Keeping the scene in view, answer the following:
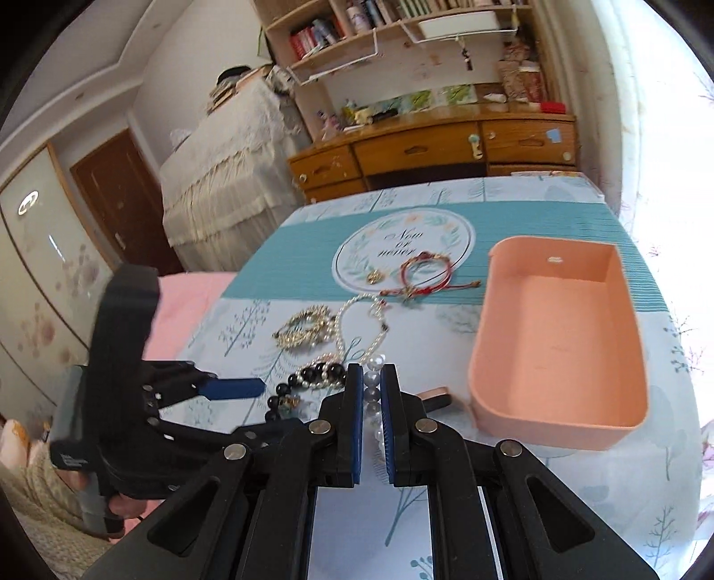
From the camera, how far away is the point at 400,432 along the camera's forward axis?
0.252ft

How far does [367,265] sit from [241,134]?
1267 millimetres

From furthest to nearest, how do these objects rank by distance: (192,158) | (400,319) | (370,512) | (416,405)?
(192,158) → (400,319) → (370,512) → (416,405)

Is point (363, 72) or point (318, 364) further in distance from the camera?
point (363, 72)

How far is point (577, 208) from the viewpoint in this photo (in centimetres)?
29.6

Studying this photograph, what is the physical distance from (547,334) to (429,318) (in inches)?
4.41

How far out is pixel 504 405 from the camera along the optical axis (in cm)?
16.7

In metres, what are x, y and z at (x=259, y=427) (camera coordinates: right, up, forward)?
(-0.065, -0.072, 0.142)

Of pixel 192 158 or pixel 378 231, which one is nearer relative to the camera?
pixel 378 231

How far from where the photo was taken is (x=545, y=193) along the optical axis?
0.346 metres

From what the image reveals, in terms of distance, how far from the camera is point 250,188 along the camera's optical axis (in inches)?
44.49

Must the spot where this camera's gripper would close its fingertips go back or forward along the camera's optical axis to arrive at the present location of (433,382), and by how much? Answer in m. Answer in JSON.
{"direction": "forward", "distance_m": 0.079}

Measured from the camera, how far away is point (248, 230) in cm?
134.7

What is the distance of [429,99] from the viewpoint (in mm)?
1065

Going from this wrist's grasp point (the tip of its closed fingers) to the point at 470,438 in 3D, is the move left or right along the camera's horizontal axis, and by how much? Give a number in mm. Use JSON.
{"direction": "right", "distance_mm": 69}

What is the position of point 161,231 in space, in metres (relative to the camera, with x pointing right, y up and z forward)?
(-2.409, 0.876, 2.419)

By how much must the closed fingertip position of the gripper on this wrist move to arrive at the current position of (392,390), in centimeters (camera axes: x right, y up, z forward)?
(0.8, 0.5, -3.0)

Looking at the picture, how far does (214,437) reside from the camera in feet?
0.377

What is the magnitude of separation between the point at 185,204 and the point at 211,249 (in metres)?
0.398

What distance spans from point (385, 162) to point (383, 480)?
3.327 ft

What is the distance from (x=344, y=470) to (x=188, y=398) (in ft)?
0.507

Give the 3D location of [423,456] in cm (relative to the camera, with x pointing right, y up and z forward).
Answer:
(1.6, -4.3, 7.0)

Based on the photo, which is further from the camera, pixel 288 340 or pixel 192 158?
pixel 192 158

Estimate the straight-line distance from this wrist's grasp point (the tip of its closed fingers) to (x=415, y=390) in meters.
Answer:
0.092

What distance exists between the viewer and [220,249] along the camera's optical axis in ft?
5.059

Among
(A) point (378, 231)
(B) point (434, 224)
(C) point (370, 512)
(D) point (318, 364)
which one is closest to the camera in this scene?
(C) point (370, 512)

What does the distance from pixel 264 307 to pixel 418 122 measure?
84.8cm
